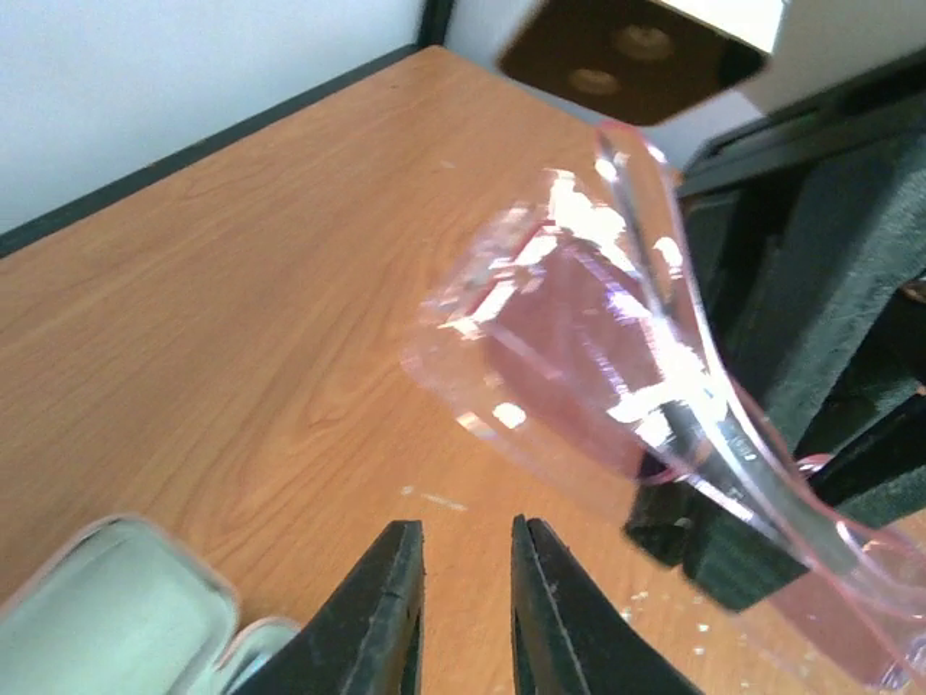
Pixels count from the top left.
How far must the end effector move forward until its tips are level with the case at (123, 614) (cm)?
Estimated 7.1 centimeters.
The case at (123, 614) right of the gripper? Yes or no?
No.
